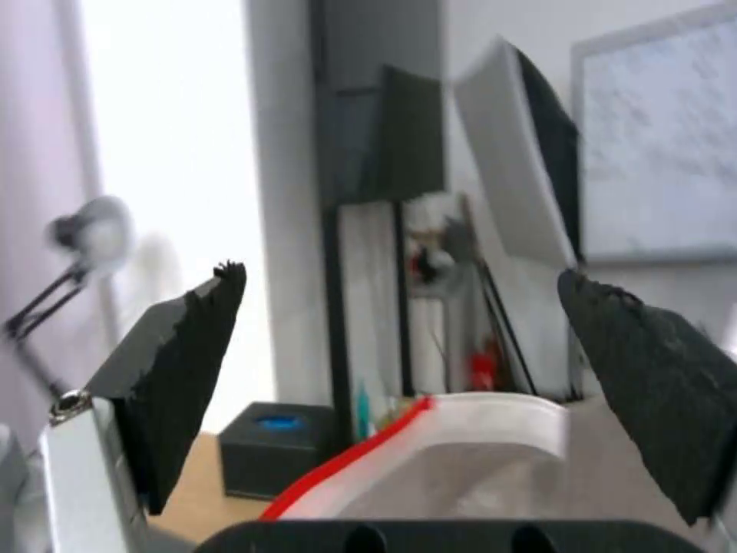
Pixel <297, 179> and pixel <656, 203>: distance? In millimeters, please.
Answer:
2232mm.
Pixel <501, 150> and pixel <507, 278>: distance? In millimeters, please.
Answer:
1268mm.
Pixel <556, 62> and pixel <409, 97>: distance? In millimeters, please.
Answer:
1648mm.
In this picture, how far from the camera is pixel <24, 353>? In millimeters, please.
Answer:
865mm.
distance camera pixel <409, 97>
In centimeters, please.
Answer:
116.7cm.
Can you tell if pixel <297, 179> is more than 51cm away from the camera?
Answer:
Yep.
